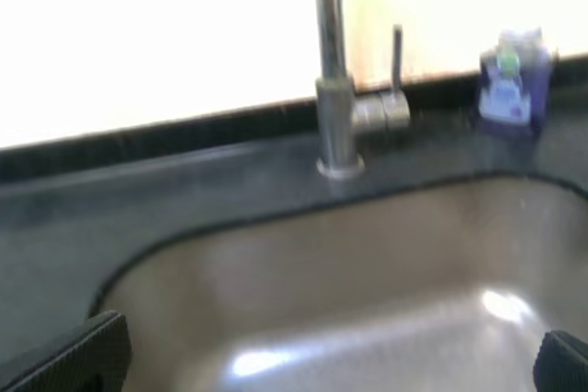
- Horizontally in the image, is the chrome tap on the left or the right of the soap bottle? Answer in JSON.
- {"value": "left"}
- Does the soap bottle exceed the width that fits between gripper fingers opened to 2 inches? Answer in JSON.
- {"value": true}
